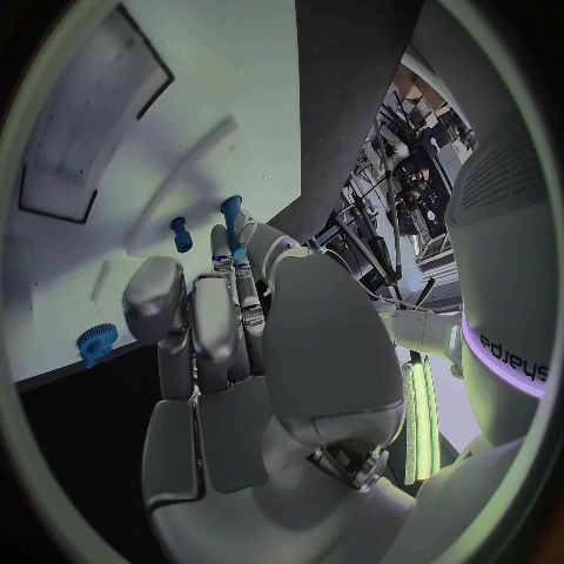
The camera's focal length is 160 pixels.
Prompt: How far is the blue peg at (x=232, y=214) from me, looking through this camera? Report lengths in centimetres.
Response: 12.5 centimeters

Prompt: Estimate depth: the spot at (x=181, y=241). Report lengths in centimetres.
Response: 10.2 centimeters

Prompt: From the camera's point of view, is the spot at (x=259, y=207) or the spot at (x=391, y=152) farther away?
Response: the spot at (x=391, y=152)

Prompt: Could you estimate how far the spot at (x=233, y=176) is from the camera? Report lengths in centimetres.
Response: 11.3 centimeters

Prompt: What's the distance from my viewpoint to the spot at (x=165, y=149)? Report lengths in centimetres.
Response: 6.2 centimeters

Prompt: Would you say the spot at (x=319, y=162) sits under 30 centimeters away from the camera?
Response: yes

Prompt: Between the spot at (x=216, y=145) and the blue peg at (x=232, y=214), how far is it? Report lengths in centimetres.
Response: 5.0 centimeters

